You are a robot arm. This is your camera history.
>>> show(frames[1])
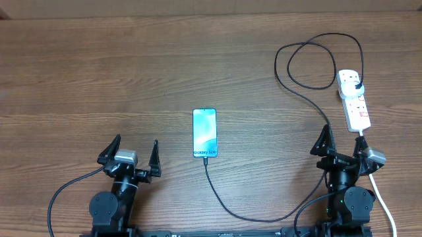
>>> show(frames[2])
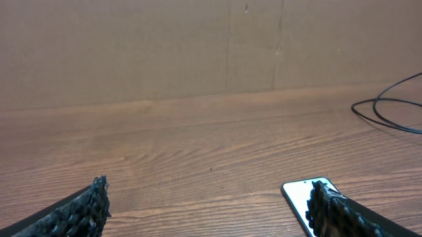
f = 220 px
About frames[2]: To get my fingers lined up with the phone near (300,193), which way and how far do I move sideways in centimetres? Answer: That's 12.6 cm right.
